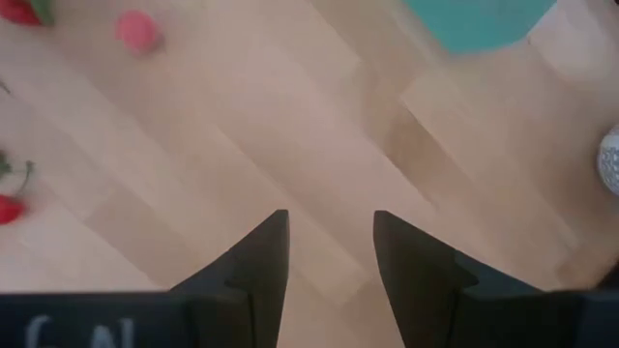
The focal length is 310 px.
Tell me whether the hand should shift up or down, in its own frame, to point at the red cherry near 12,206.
Move down.
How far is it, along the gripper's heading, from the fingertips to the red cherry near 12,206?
It's 0.133 meters.
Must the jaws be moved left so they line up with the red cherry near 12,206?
yes
